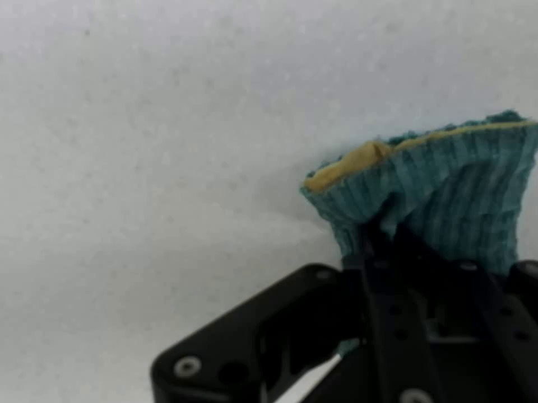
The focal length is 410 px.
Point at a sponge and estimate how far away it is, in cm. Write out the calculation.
Position in the image: (476, 190)
Edge pixels: (312, 170), (523, 194)
Size in the image = √((523 - 312)² + (194 - 170)²) = 212 px
Actual size ≈ 7.5 cm
Distance from the camera = focal length × actual size / size in the image = 410 × 7.5 / 212 = 14.5 cm
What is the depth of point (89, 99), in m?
0.160
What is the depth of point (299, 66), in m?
0.147
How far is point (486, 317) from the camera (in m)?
0.095
